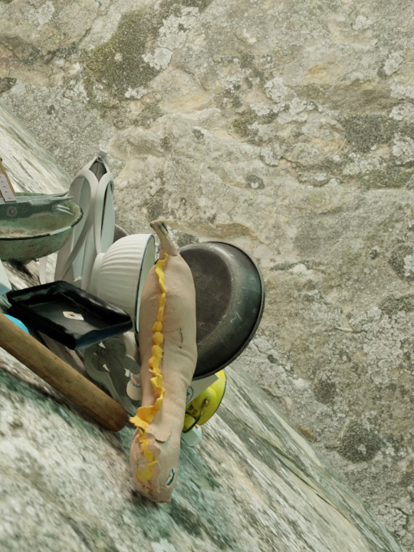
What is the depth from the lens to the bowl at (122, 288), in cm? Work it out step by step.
Edge pixels: (151, 234), (128, 315)
Actual span across the line of sight ≈ 10.0 cm
Span in the image = √((151 − 128)² + (315 − 234)²) = 84 px
Focal length ≈ 700 px
Depth = focal length × actual span / span in the image = 700 × 10.0 / 84 = 83.3 cm
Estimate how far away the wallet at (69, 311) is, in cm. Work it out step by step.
Edge pixels: (7, 293), (132, 327)
Actual span across the line of sight ≈ 13.8 cm
Span in the image = √((132 − 7)² + (327 − 293)²) = 130 px
Depth = focal length × actual span / span in the image = 700 × 13.8 / 130 = 74.3 cm
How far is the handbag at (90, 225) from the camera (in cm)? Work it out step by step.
Edge pixels: (100, 154), (48, 281)
Actual span across the line of sight ≈ 18.1 cm
Span in the image = √((100 − 48)² + (281 − 154)²) = 137 px
Depth = focal length × actual span / span in the image = 700 × 18.1 / 137 = 92.5 cm
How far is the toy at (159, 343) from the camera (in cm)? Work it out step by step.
Edge pixels: (166, 227), (147, 498)
Actual span across the line of sight ≈ 27.1 cm
Span in the image = √((166 − 147)² + (498 − 227)²) = 272 px
Depth = focal length × actual span / span in the image = 700 × 27.1 / 272 = 69.7 cm
